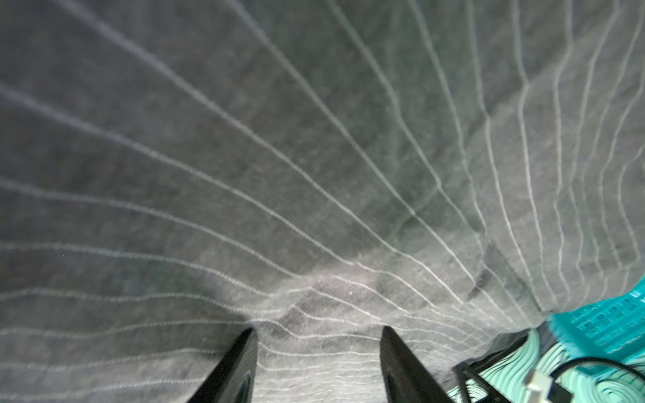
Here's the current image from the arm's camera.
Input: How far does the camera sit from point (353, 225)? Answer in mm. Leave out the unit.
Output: 78
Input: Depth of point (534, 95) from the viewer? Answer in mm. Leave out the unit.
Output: 63
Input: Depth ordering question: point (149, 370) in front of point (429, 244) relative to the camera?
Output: yep
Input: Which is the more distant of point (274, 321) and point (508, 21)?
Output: point (274, 321)
